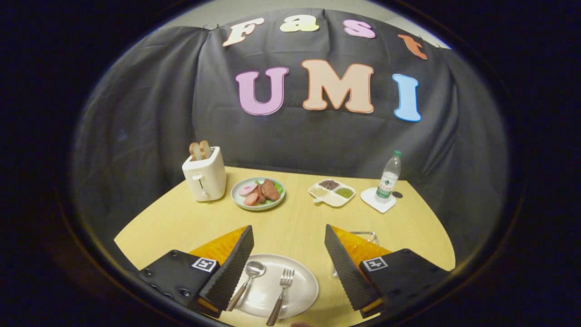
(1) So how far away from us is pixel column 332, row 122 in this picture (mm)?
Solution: Roughly 629 millimetres
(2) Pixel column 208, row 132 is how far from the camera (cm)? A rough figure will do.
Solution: Roughly 77 centimetres
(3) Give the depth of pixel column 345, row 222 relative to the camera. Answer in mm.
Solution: Roughly 416 millimetres
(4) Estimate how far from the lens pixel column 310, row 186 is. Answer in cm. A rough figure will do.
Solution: Roughly 58 centimetres
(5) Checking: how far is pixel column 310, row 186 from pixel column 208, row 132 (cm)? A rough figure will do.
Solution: Roughly 69 centimetres
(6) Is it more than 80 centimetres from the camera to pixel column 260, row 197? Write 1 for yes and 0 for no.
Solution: 0
